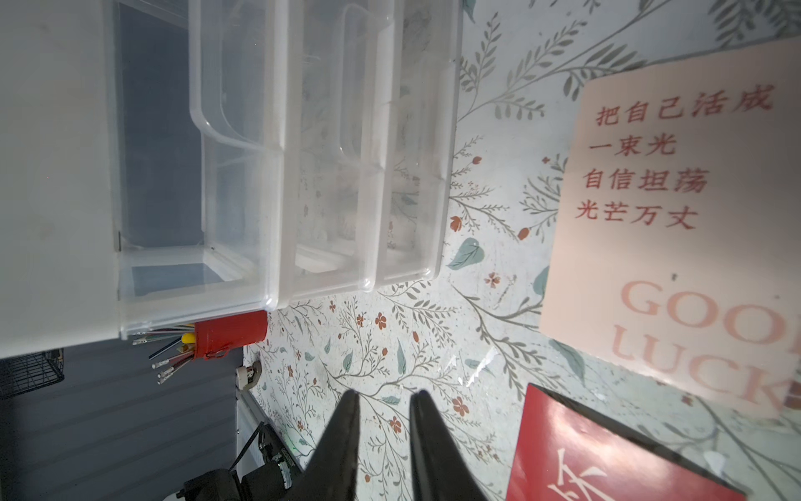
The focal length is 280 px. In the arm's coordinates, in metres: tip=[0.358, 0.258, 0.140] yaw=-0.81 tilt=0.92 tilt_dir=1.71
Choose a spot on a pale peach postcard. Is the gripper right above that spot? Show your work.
Pale peach postcard: at (674, 294)
Where the gripper would land: (534, 333)
Gap right in the image ≈ 0.065 m
Gap up in the image ≈ 0.031 m
Image right, in the arm's axes = (cos(yaw), sin(yaw)) = (cos(-0.81), sin(-0.81)) = (0.689, -0.724)
Image up, in the arm's axes = (-sin(yaw), cos(yaw)) = (0.724, 0.689)
Move = gap right × image right + gap up × image up = 0.065 × (0.689, -0.724) + 0.031 × (0.724, 0.689) = (0.067, -0.026) m
Goal = tip + move = (0.358, 0.258) + (0.067, -0.026) = (0.425, 0.232) m
Distance to move = √(0.067² + (-0.026)²) = 0.072 m
Lined up (within 0.02 m)? 0.072 ≥ 0.02, so no
